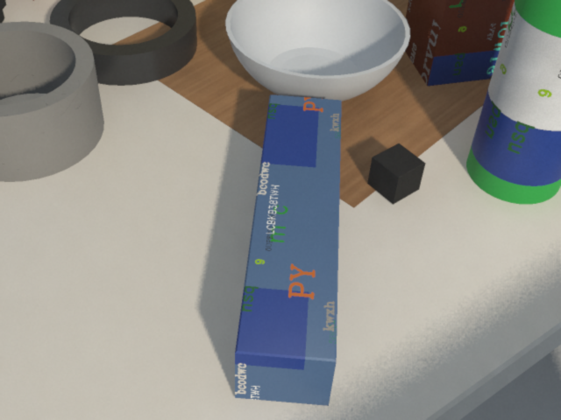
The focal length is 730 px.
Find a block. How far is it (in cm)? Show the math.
Pixel: (395, 173)
Opposite edges: (374, 155), (417, 190)
Size in the image = sqrt((417 - 374)**2 + (190 - 155)**2) = 55 px
Real size ~ 3.4 cm
Distance = focal length * real size / size in the image = 730 * 3.4 / 55 = 45.1 cm
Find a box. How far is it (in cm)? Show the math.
Pixel: (293, 258)
Opposite edges: (249, 245), (337, 253)
Size in the image = sqrt((337 - 249)**2 + (253 - 245)**2) = 88 px
Real size ~ 4.2 cm
Distance = focal length * real size / size in the image = 730 * 4.2 / 88 = 34.8 cm
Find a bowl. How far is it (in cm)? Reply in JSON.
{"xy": [317, 45], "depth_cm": 53.1}
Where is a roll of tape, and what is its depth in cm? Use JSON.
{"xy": [138, 56], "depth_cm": 48.3}
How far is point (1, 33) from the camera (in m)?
0.451
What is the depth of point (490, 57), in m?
0.505
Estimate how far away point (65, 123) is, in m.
0.417
